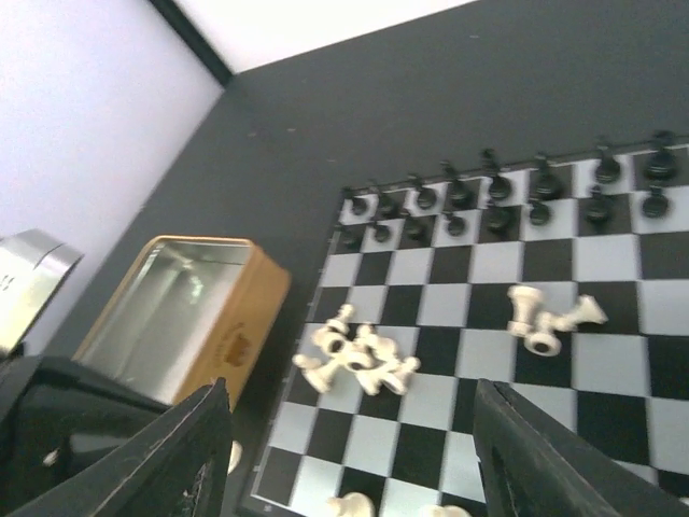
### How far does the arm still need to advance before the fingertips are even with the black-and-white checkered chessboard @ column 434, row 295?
18.1 centimetres.

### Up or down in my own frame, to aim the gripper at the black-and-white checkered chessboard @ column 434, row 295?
Down.

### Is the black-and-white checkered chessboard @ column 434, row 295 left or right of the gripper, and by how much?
Right by 5.9 centimetres.

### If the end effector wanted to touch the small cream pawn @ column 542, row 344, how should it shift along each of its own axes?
Right by 10.5 centimetres, down by 7.0 centimetres, forward by 11.6 centimetres.

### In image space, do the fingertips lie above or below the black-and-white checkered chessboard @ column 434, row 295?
Below.

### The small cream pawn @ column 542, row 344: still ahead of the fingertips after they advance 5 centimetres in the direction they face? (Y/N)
Y.

